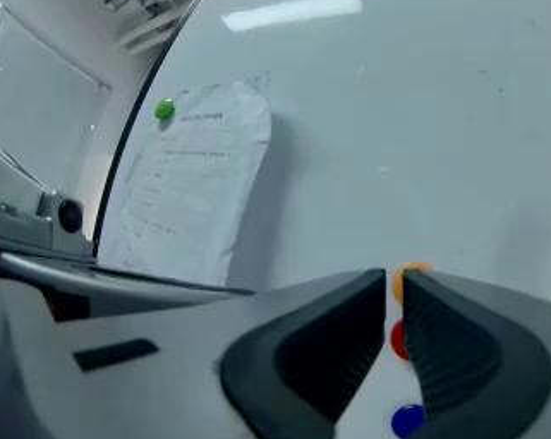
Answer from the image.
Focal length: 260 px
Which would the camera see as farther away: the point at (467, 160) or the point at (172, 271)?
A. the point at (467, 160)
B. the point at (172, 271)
B
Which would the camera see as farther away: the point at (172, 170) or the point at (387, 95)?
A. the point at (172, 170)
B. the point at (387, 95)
A
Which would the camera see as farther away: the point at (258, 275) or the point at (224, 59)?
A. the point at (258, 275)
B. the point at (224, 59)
B
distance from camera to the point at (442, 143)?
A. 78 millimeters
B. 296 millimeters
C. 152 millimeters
C
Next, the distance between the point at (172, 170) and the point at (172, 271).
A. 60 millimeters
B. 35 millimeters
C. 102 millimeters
C
